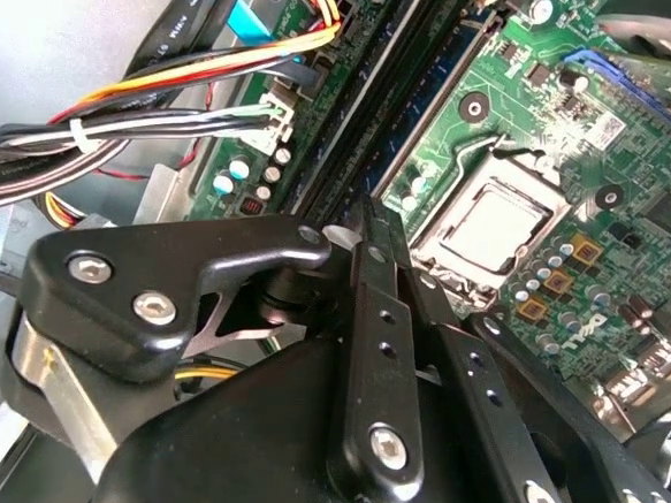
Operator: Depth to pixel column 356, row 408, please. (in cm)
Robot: 7 cm
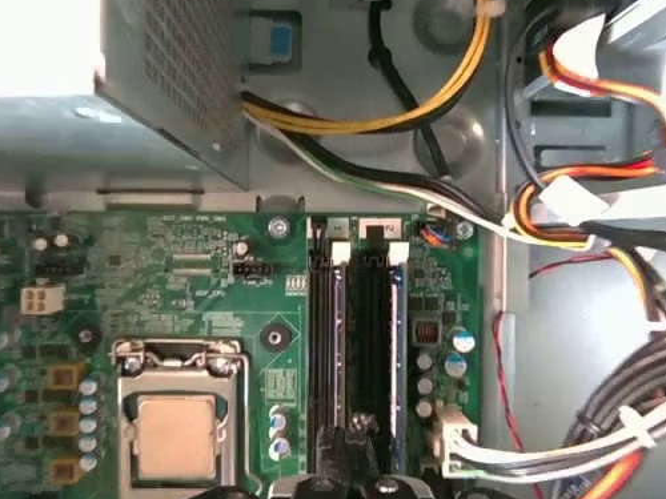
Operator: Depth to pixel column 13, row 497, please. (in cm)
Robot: 20 cm
